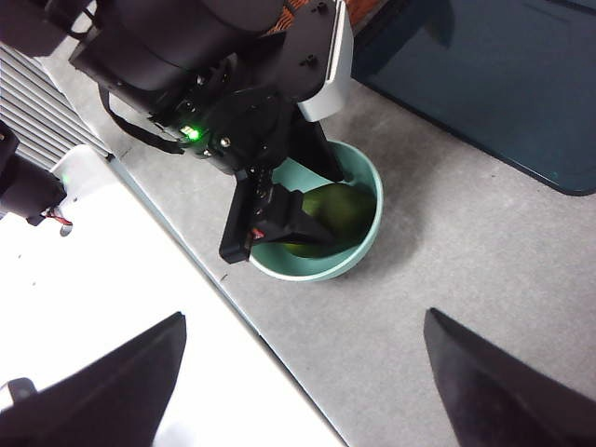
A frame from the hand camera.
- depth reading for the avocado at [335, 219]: 319 mm
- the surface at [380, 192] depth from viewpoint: 300 mm
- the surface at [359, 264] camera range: 350 mm
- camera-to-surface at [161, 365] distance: 104 mm
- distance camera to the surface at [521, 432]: 77 mm
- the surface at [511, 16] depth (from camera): 381 mm
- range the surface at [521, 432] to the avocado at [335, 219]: 246 mm
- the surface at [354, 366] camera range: 322 mm
